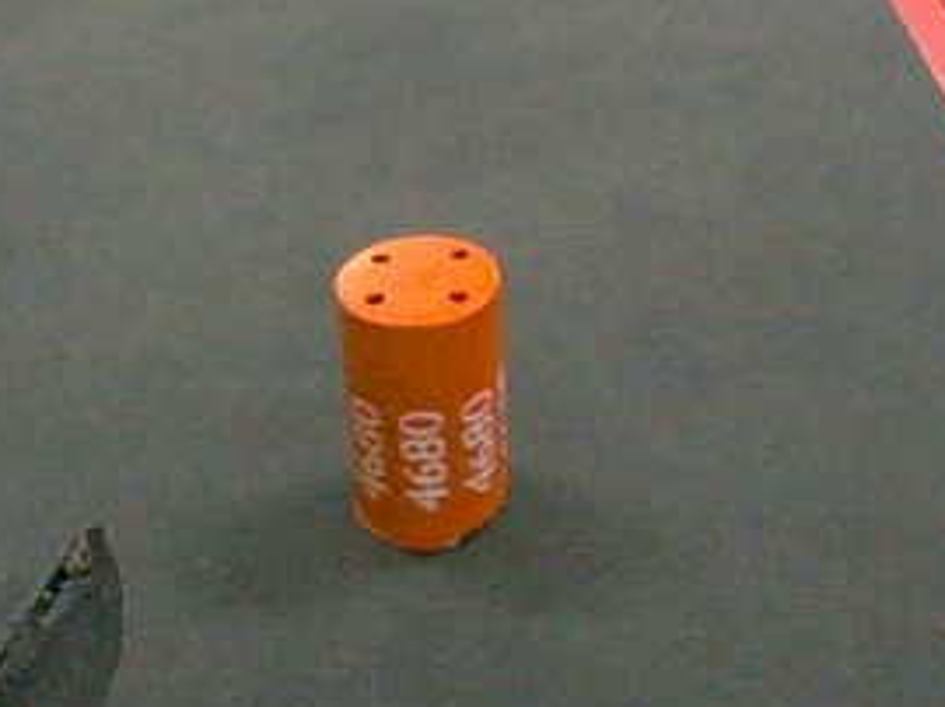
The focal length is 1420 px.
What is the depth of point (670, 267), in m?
0.546
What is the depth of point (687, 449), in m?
0.446
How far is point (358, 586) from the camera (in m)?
0.392
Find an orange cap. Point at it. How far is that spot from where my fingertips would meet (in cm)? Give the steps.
Where the fingertips would meet: pixel (691, 516), depth ≈ 10.1 cm
Orange cap: pixel (425, 393), depth ≈ 37.8 cm
Ahead = object depth − fingertip depth = 37.8 − 10.1 = 27.7 cm
Right of the fingertips ≈ -4.6 cm
Down from the fingertips ≈ 3.0 cm
Total distance = √(ahead² + right² + down²) = √(27.7² + (-4.6)² + 3.0²) = 28.2 cm
